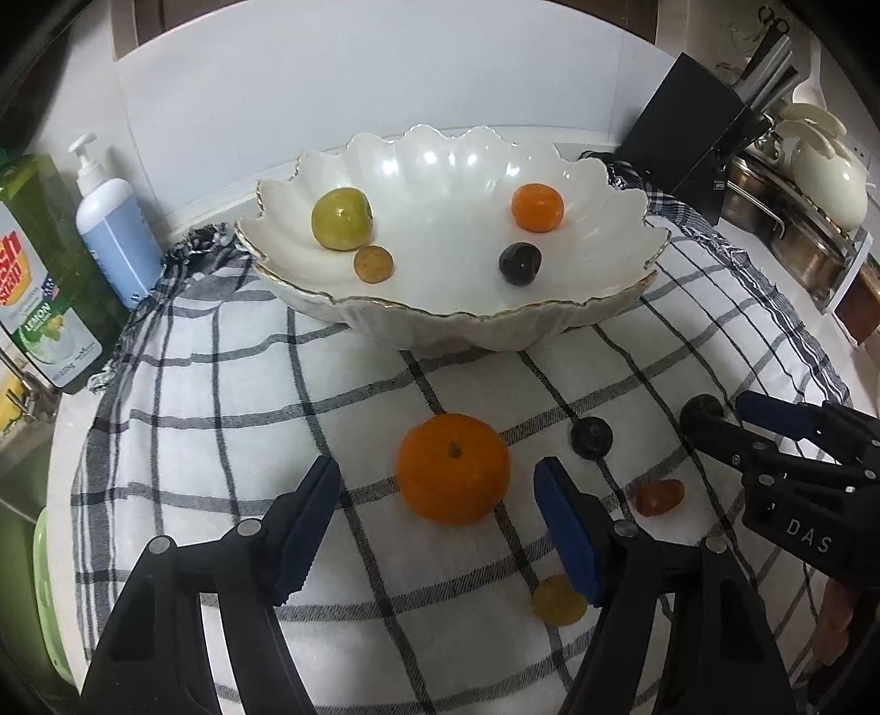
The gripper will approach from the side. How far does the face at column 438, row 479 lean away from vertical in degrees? Around 60 degrees
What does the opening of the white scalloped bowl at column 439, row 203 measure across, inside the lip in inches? Around 10.8 inches
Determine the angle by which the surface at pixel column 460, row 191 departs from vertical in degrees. Around 63 degrees
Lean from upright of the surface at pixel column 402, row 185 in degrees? Around 52 degrees
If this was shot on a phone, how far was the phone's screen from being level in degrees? Around 38 degrees
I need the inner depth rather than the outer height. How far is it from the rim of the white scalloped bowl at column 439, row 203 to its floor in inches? Around 2.5 inches
